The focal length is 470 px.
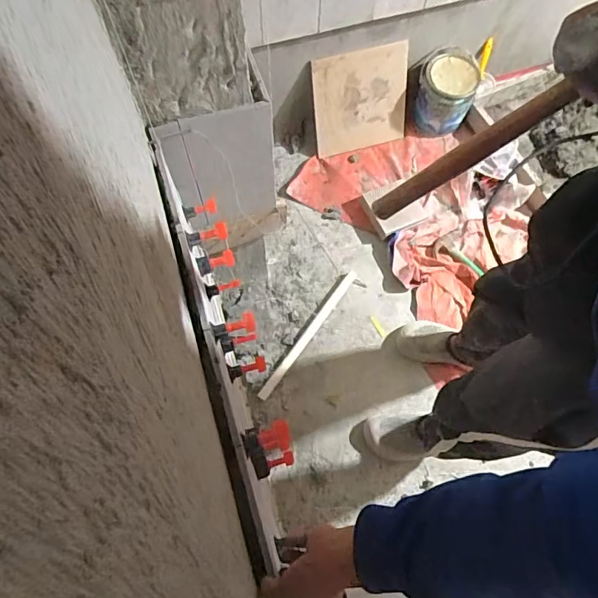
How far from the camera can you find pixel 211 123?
2.446 ft

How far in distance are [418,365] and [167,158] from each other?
2.904 ft

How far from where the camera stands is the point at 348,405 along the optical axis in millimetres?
1286

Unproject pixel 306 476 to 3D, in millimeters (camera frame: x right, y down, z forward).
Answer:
(18, 455, 1214)

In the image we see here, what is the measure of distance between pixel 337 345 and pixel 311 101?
0.75 metres

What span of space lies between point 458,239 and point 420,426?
0.60 metres

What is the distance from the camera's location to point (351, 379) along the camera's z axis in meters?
1.32

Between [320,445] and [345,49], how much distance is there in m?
1.10

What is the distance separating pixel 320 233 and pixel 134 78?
0.89 m

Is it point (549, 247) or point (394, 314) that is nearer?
point (549, 247)

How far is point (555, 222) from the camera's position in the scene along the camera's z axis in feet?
1.87

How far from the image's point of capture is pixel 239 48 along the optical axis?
0.66 metres

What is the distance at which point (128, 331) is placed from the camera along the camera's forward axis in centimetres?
28.8

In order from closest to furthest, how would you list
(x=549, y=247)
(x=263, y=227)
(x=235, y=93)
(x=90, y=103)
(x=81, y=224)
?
(x=81, y=224)
(x=90, y=103)
(x=549, y=247)
(x=235, y=93)
(x=263, y=227)

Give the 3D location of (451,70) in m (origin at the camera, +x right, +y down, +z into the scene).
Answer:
(0.464, -0.693, 1.434)

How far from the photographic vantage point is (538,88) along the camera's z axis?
165.3 centimetres

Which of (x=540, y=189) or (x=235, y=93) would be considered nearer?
(x=235, y=93)

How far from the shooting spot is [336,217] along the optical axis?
1.49 m

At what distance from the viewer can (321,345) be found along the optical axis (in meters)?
1.34

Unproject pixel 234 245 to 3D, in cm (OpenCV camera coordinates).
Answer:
(-15.0, -12.5, 110.4)

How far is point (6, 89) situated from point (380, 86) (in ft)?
4.72

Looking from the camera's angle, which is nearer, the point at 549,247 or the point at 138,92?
the point at 549,247

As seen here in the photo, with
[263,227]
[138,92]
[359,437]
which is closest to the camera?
[138,92]
